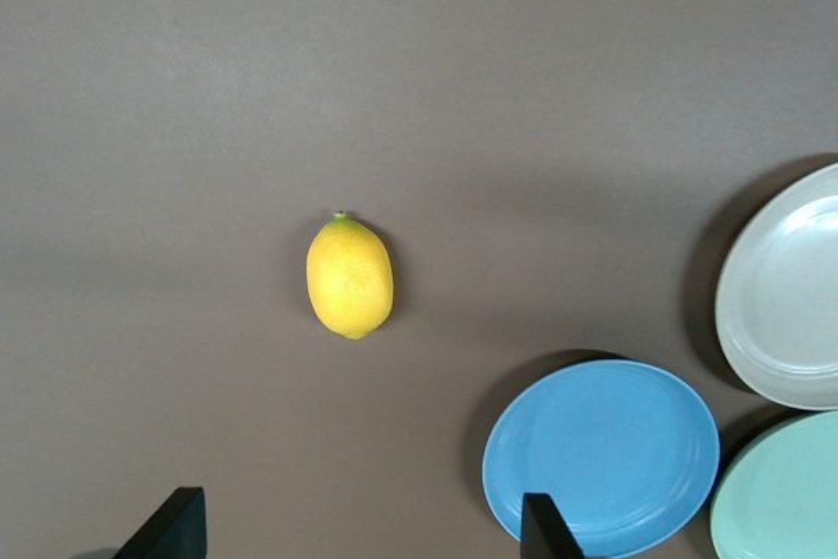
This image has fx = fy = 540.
Suppose the planner flips the frame vertically. Which side, right or left, holds the blue plate at <602, 454>?
=> right
Would the beige plate at <783, 287> have to move leftward in the picture to reach its centre?
=> yes
